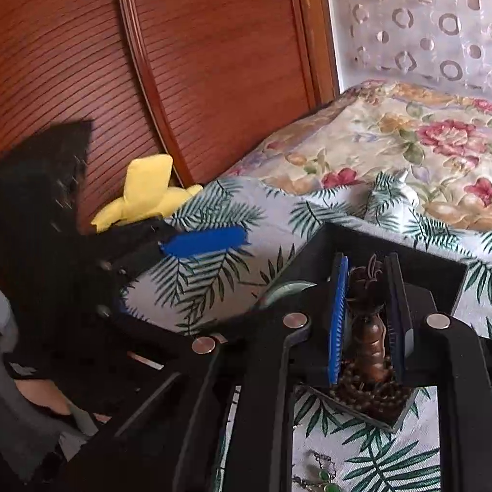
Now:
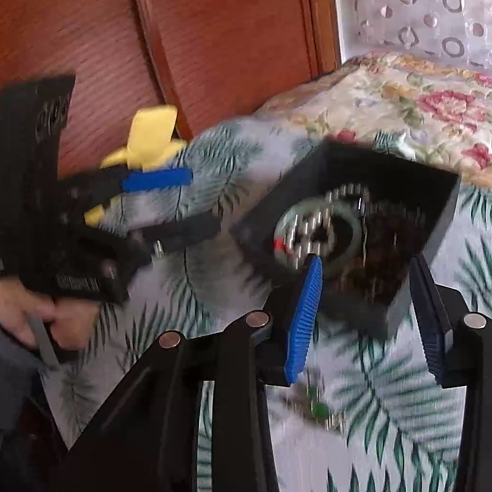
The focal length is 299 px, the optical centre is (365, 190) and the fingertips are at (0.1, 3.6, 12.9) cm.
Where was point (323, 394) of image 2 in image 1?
[335, 476]
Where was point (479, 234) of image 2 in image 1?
[485, 315]
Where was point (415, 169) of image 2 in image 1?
[421, 258]
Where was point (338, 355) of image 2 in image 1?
[347, 443]
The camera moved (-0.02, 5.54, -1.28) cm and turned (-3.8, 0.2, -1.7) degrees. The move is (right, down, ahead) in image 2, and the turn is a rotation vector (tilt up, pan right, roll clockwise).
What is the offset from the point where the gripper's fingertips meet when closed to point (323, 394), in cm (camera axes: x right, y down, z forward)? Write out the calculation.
Match in image 1: (335, 476)
Lens distortion: too large to triangulate
Depth by eye ≈ 15.6 cm
Right of the camera ≈ -2.7 cm
Down from the camera ≈ 13.0 cm
From the fingertips = (right, down, depth) - fingertips = (-2.7, 13.0, 15.6) - (0.1, 3.6, 12.9) = (-2.8, 9.4, 2.7) cm
If I closed now, would that point be between the fingertips? no
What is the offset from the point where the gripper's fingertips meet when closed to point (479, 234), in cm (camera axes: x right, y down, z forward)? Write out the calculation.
Match in image 1: (485, 315)
Lens distortion: too large to triangulate
Depth by eye ≈ 24.0 cm
Right of the camera ≈ 9.7 cm
Down from the camera ≈ 3.8 cm
From the fingertips = (right, down, depth) - fingertips = (9.7, 3.8, 24.0) - (0.1, 3.6, 12.9) = (9.6, 0.2, 11.1) cm
If I closed now, would that point be between the fingertips? no
